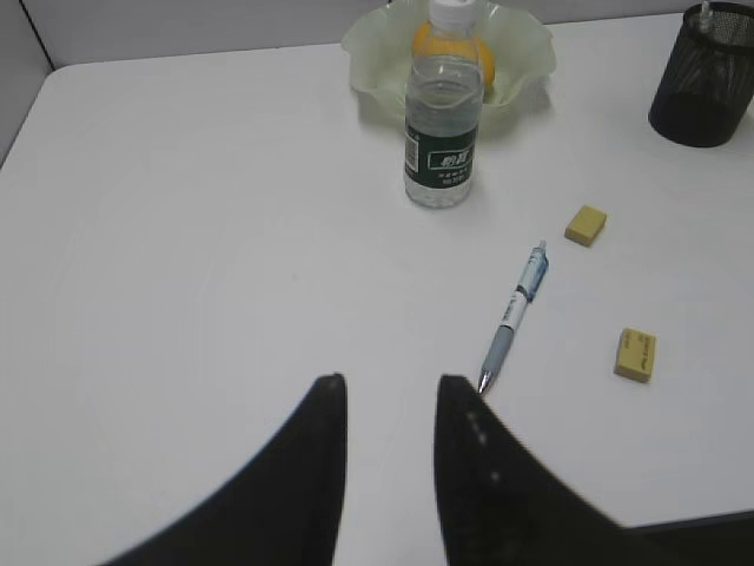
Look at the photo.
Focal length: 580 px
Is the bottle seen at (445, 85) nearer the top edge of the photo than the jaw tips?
yes
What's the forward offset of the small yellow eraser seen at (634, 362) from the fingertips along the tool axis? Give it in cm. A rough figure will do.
~24 cm
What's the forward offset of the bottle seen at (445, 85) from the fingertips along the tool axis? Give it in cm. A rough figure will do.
~34 cm
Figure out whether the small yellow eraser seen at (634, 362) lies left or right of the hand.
right
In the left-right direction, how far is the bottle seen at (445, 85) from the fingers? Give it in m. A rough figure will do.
0.05 m right
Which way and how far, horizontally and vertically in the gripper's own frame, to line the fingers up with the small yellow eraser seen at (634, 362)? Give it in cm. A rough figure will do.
17 cm right and 13 cm down
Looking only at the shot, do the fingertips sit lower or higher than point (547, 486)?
higher
